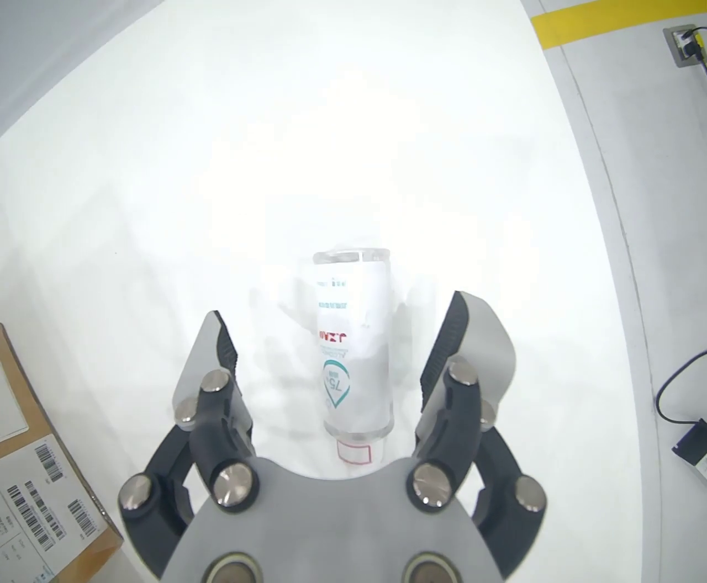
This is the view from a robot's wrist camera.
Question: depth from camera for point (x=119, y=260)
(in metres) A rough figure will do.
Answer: 0.18

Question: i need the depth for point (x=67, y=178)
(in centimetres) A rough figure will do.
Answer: 18

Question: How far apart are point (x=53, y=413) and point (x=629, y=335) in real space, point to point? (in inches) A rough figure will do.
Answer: 16

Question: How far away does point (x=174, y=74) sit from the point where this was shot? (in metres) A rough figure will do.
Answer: 0.16

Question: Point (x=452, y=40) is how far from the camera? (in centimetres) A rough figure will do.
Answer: 14

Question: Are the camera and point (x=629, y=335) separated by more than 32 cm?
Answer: no

